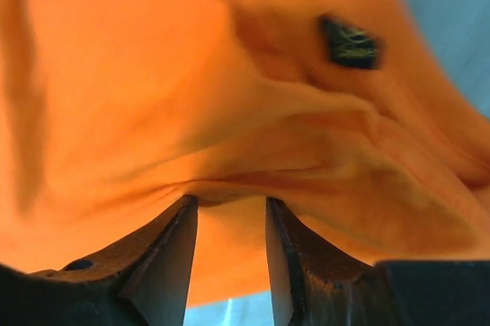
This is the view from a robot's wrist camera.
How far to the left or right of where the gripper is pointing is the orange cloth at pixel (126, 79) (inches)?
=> 1.5in left.
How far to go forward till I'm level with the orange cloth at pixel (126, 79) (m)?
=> 0.027m.
